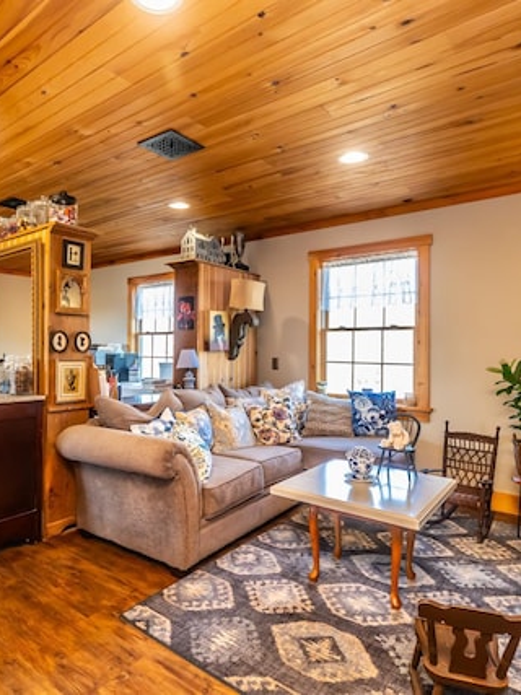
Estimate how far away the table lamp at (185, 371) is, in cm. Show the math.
Edges: (188, 348), (186, 388)
Actual size ≈ 38.6 cm
Size in the image = sqrt((188 - 186)^2 + (388 - 348)^2) = 40 px
Focal length ≈ 450 px
Depth = focal length * actual size / size in the image = 450 * 38.6 / 40 = 434.2 cm
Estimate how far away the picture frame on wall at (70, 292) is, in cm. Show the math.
Edges: (70, 271), (70, 314)
Actual size ≈ 29.1 cm
Size in the image = 314 - 271 = 43 px
Depth = focal length * actual size / size in the image = 450 * 29.1 / 43 = 304.5 cm
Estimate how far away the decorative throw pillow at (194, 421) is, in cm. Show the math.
Edges: (175, 413), (212, 447)
Actual size ≈ 36.3 cm
Size in the image = sqrt((212 - 175)^2 + (447 - 413)^2) = 50 px
Depth = focal length * actual size / size in the image = 450 * 36.3 / 50 = 326.7 cm
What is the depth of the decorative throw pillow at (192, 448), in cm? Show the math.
Edges: (176, 422), (211, 476)
Actual size ≈ 39.6 cm
Size in the image = sqrt((211 - 176)^2 + (476 - 422)^2) = 64 px
Depth = focal length * actual size / size in the image = 450 * 39.6 / 64 = 278.4 cm
